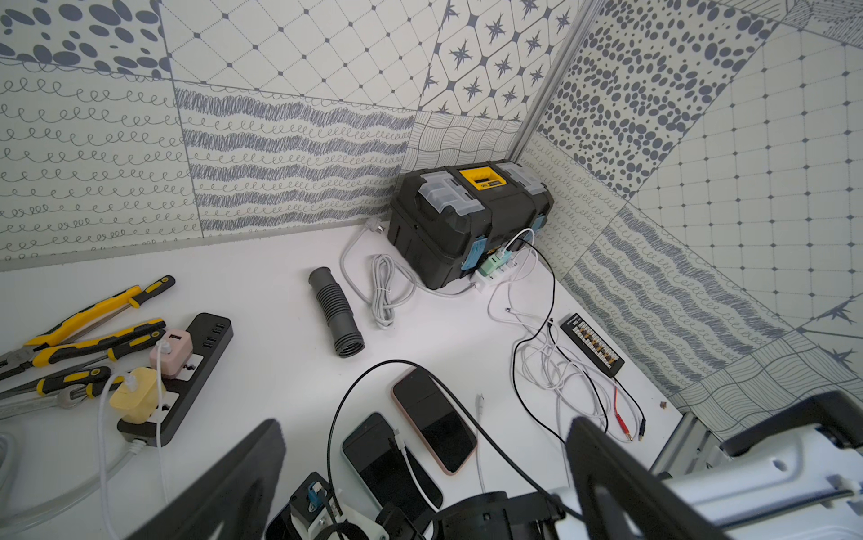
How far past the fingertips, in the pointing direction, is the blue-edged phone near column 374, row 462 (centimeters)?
19
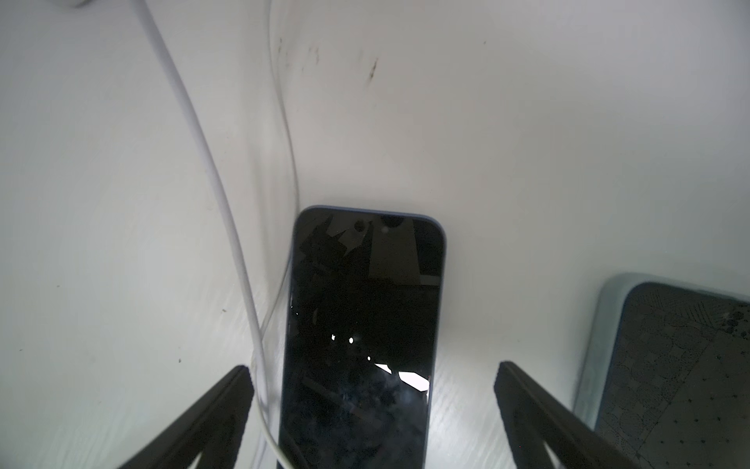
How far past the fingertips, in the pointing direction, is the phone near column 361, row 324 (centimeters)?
3
